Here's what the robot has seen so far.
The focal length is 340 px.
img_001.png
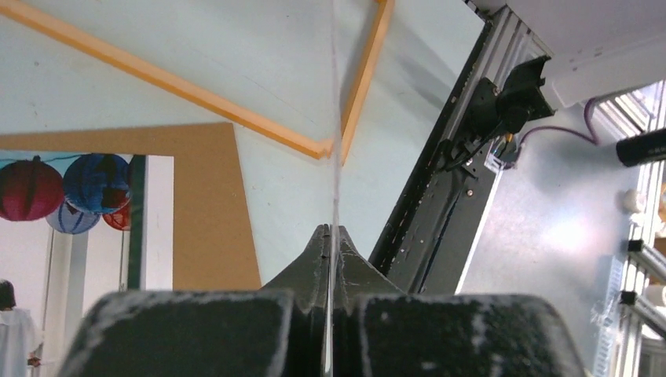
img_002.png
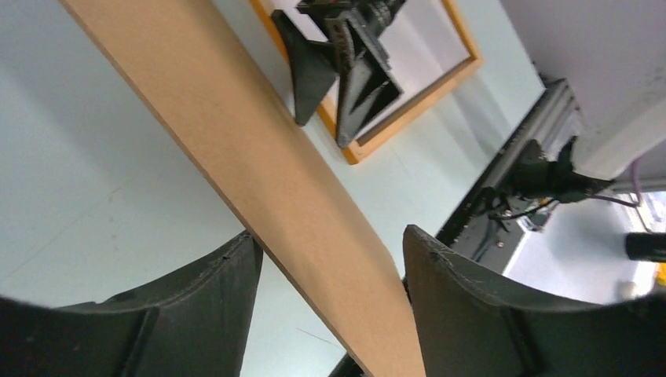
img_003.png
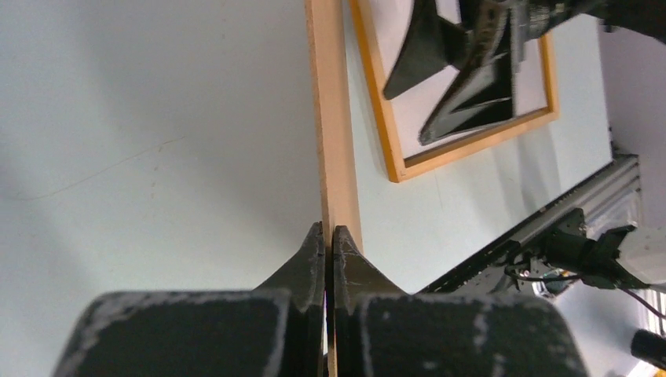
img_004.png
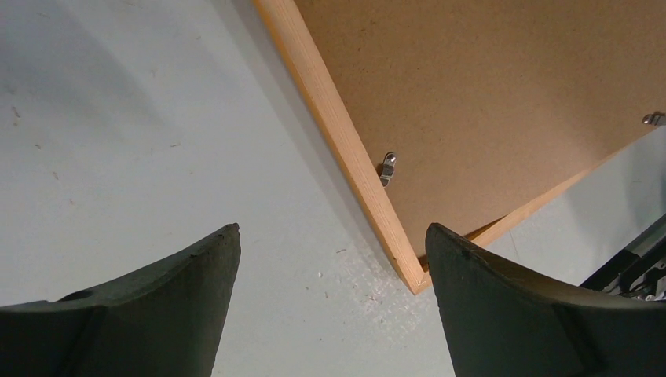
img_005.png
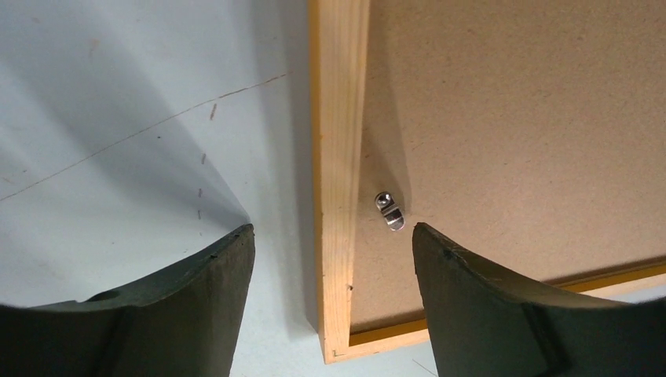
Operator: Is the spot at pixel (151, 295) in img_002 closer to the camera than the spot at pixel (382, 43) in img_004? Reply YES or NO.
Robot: YES
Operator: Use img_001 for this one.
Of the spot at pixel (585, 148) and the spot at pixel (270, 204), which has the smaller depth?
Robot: spot at pixel (270, 204)
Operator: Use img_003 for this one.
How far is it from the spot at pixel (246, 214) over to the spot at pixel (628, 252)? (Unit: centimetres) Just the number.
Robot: 51.0
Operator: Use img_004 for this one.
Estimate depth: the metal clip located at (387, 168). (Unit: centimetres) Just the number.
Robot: 21.8
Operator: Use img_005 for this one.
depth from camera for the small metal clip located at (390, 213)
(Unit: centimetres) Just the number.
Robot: 15.6
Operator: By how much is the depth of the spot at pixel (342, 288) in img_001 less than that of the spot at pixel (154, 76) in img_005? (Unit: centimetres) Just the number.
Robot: 2.8
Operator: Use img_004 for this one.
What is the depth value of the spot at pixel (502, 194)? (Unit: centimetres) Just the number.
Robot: 26.2
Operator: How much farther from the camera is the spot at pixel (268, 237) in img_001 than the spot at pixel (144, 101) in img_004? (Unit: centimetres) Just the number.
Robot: 26.1
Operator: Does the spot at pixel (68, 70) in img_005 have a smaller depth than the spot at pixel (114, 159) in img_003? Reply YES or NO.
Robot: YES
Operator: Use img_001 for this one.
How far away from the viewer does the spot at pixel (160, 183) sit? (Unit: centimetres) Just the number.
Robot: 38.8
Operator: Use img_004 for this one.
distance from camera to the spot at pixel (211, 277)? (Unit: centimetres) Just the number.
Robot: 11.4
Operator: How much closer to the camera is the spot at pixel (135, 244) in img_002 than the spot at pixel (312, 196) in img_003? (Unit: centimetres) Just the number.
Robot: 8.0
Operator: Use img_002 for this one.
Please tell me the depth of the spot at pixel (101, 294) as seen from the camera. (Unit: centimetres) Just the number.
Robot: 30.2
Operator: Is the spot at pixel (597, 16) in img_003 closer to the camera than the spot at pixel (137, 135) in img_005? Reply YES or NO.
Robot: NO
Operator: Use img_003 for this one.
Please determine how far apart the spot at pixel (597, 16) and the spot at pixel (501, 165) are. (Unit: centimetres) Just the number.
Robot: 29.3
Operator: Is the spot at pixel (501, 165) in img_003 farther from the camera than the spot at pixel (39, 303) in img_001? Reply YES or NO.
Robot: YES
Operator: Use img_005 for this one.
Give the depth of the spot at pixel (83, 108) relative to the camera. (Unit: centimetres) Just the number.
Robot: 10.8
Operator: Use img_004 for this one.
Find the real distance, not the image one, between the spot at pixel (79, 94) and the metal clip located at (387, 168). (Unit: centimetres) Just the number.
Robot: 16.8
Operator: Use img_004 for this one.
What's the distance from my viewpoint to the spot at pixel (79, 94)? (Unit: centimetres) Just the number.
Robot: 15.7
